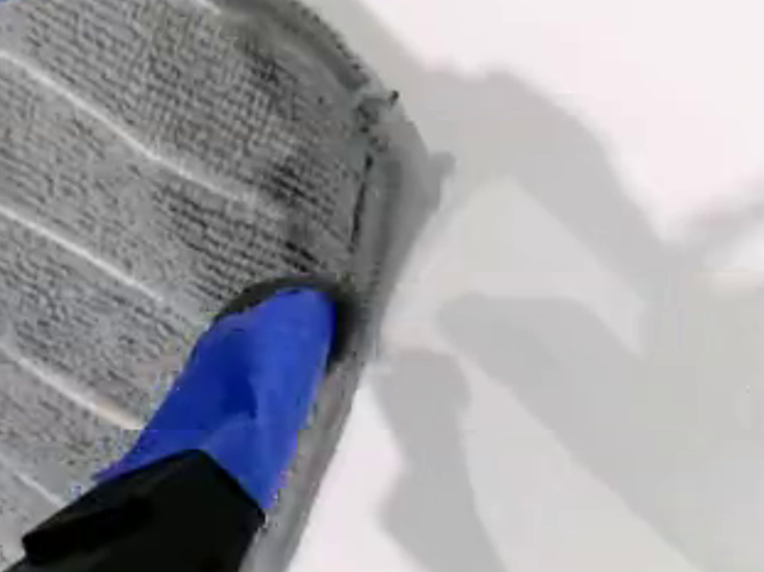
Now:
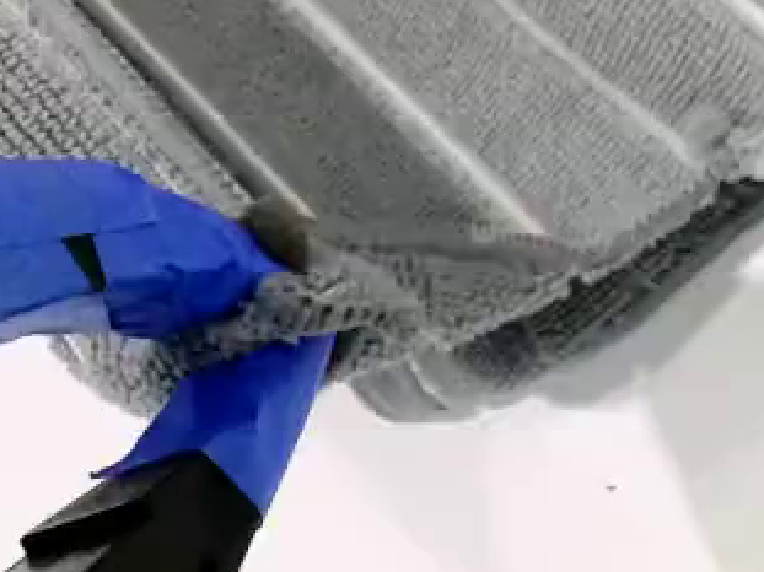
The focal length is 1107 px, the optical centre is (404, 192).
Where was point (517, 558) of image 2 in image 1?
out of view
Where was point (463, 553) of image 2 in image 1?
out of view
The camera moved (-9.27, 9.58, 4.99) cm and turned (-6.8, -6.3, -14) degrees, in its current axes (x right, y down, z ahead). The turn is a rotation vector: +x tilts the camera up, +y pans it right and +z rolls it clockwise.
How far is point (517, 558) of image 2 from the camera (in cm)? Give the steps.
Match in image 1: out of view, so can't triangulate
Depth ≈ 21.2 cm
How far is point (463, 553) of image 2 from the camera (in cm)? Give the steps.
Match in image 1: out of view, so can't triangulate
Depth ≈ 21.9 cm
